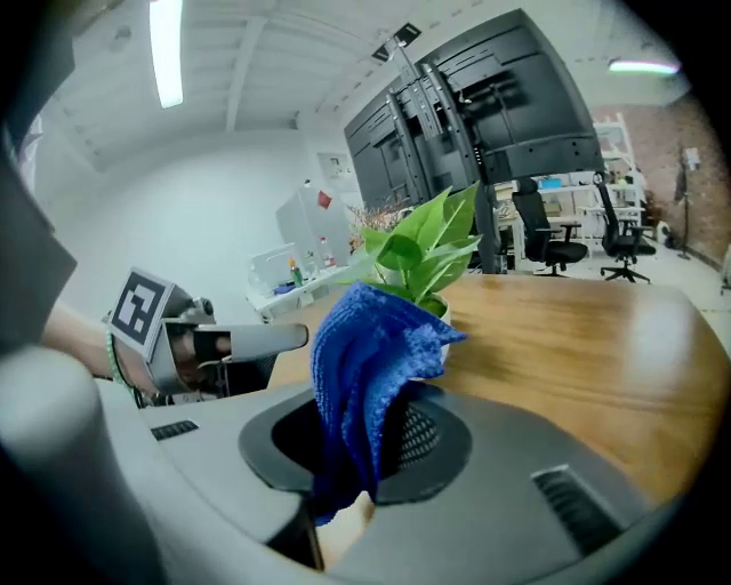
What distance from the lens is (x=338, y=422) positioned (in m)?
0.07

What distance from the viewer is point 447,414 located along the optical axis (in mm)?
57

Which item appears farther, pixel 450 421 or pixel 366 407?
pixel 366 407

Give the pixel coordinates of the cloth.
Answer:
(371, 342)

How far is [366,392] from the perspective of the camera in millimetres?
76

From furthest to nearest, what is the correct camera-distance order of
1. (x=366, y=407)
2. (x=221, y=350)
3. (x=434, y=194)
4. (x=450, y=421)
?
(x=434, y=194) → (x=221, y=350) → (x=366, y=407) → (x=450, y=421)

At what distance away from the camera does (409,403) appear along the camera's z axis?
2.69 inches

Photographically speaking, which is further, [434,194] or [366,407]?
[434,194]

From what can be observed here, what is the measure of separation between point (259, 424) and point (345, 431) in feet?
0.14

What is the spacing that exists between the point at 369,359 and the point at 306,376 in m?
0.23

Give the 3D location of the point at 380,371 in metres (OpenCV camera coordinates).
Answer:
(0.008, 0.037, 0.076)

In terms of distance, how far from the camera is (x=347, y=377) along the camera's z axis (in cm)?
7.7

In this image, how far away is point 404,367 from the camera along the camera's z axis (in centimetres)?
7.0

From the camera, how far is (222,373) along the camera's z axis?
0.15 m

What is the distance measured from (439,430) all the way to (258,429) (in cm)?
6.5

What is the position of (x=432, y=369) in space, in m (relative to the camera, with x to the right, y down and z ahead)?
(0.030, 0.034, 0.068)

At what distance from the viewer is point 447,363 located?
0.20 meters
